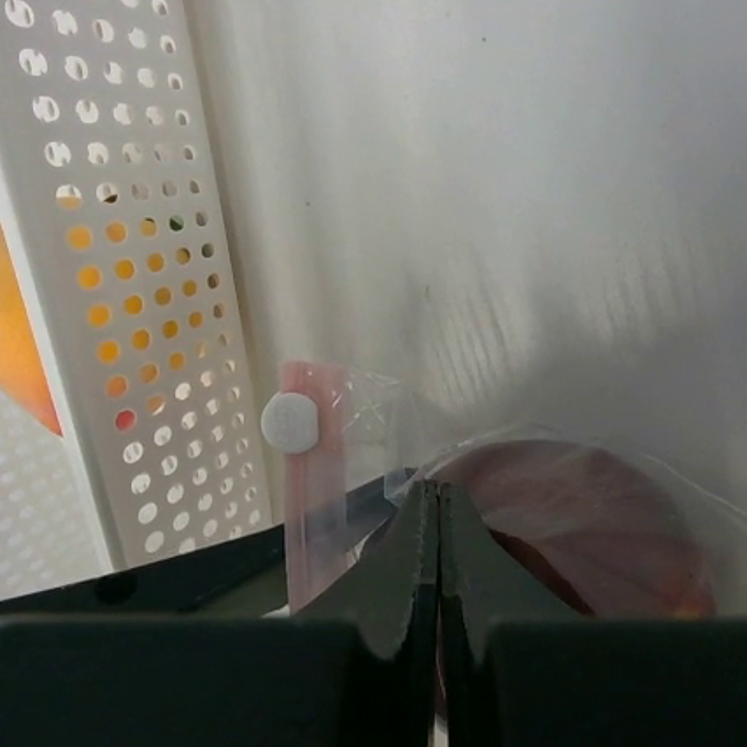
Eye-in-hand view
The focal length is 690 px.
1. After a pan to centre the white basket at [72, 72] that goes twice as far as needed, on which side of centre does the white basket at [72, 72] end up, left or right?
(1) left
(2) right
2
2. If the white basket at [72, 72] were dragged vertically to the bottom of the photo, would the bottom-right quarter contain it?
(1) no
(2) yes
1
